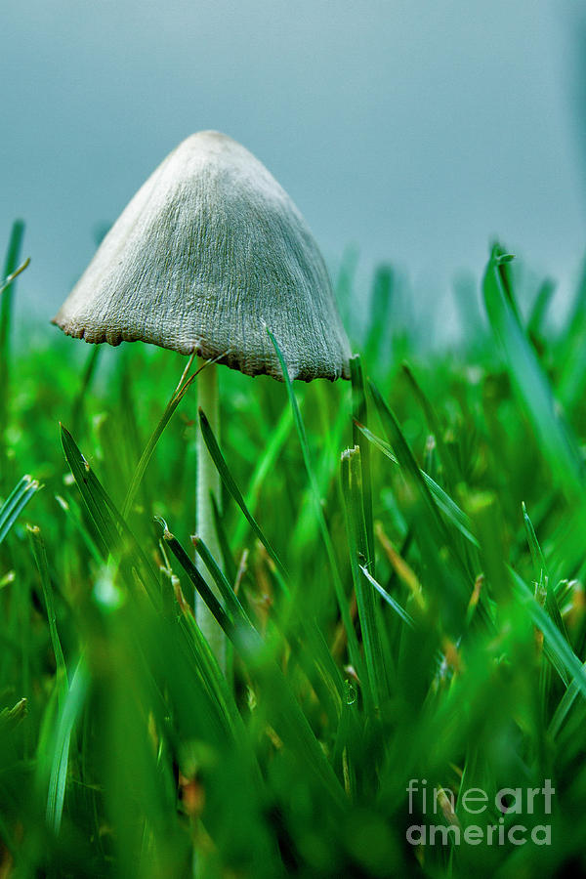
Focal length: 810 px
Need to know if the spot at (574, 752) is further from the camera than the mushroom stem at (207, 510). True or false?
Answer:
false
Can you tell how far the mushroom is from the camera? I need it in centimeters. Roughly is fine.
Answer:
7 centimeters
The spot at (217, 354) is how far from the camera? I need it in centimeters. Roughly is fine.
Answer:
7 centimeters
